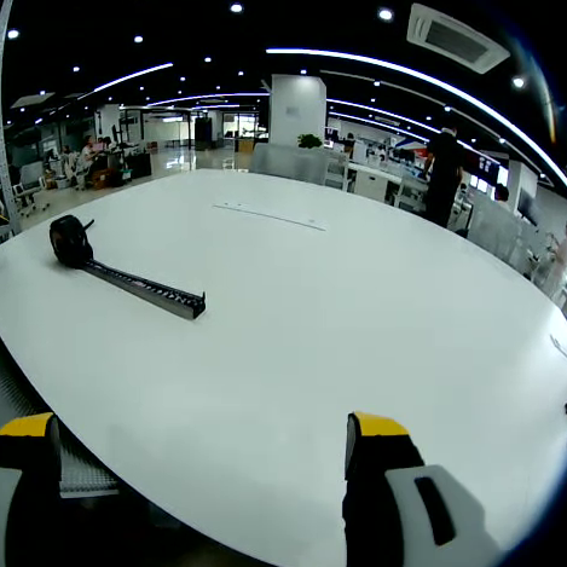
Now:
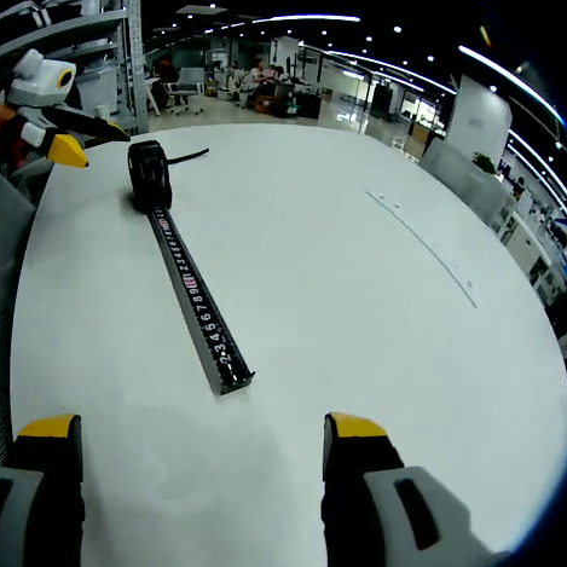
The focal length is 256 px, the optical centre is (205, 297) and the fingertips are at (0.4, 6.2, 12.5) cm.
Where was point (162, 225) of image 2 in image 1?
[98, 268]
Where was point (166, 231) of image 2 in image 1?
[102, 271]
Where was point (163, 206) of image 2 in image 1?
[89, 258]
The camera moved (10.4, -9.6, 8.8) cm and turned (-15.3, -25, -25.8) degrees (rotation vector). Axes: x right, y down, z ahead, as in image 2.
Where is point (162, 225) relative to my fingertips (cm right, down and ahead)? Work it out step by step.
Same point in image 1: (98, 268)
Lens distortion: too large to triangulate
Depth by eye ~ 29.3 cm
Right of the camera ~ -5.1 cm
Down from the camera ~ -8.6 cm
From the fingertips = (right, down, depth) - fingertips = (-5.1, -8.6, 29.3) - (0.4, 6.2, 12.5) = (-5.5, -14.8, 16.8) cm
Between the fingers? no
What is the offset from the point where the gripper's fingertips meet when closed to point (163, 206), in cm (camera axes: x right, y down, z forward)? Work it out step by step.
Same point in image 1: (89, 258)
Lens distortion: too large to triangulate
Depth by eye ~ 31.6 cm
Right of the camera ~ -5.4 cm
Down from the camera ~ -12.0 cm
From the fingertips = (right, down, depth) - fingertips = (-5.4, -12.0, 31.6) - (0.4, 6.2, 12.5) = (-5.8, -18.2, 19.1) cm
Between the fingers? no
